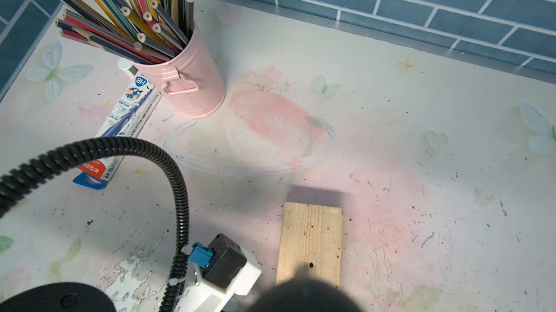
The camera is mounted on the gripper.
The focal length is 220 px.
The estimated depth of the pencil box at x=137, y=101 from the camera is 14.6 in.
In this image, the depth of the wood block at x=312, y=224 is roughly 11.6 in.
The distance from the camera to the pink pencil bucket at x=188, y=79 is 11.5 in.
